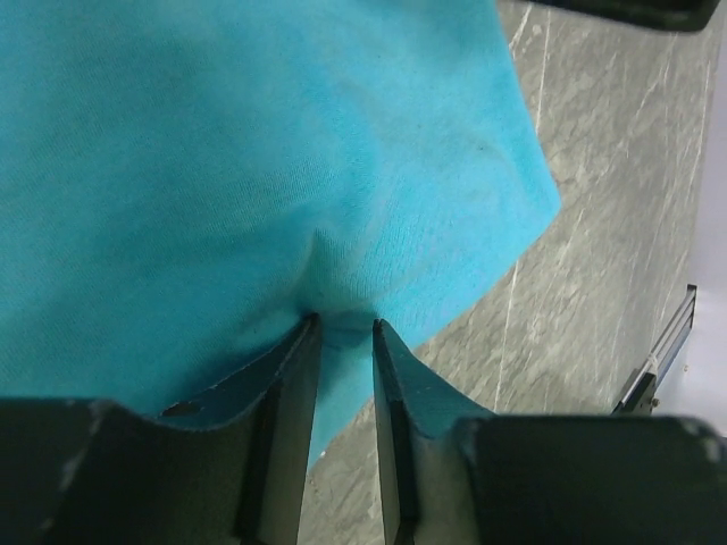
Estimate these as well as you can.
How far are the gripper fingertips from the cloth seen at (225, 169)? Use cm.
Estimated at 6.5 centimetres.
